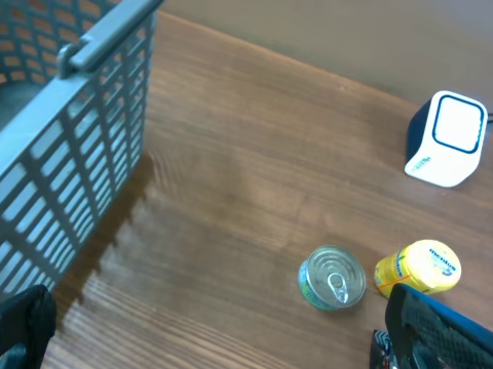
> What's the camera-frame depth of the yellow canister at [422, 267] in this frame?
36.1 cm
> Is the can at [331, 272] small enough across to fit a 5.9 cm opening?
no
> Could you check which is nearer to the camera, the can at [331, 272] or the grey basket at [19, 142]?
the grey basket
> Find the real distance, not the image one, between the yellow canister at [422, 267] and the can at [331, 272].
9.8 cm
